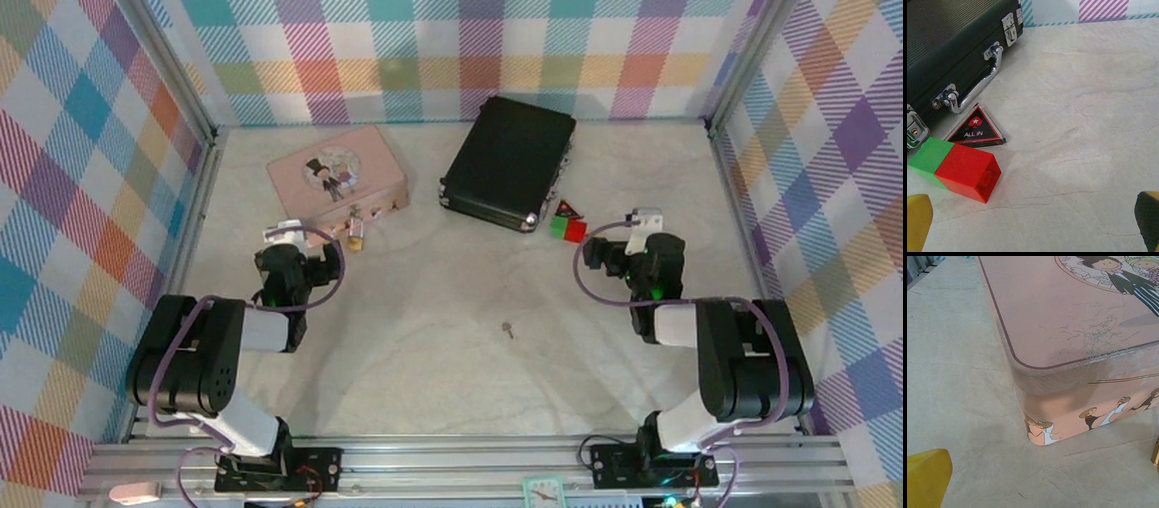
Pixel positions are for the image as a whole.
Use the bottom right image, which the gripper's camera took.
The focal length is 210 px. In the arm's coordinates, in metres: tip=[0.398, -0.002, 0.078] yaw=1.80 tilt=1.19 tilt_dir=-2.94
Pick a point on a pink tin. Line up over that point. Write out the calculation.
Pink tin: at (1097, 334)
Where the gripper would land: (1049, 494)
Offset right in the image ≈ 0.022 m
Offset up in the image ≈ 0.055 m
Image right, in the arm's axes = (cos(yaw), sin(yaw)) = (cos(1.80), sin(1.80)) = (-0.227, 0.974)
Image up, in the arm's axes = (-sin(yaw), cos(yaw)) = (-0.974, -0.227)
Move = offset right × image right + offset up × image up = 0.022 × (-0.227, 0.974) + 0.055 × (-0.974, -0.227) = (-0.059, 0.009) m
Goal = tip + move = (0.398, -0.002) + (-0.059, 0.009) = (0.339, 0.007) m
Distance to move = √((-0.059)² + 0.009²) = 0.060 m
Lined up to begin with (within 0.02 m)? 0.060 ≥ 0.02, so no
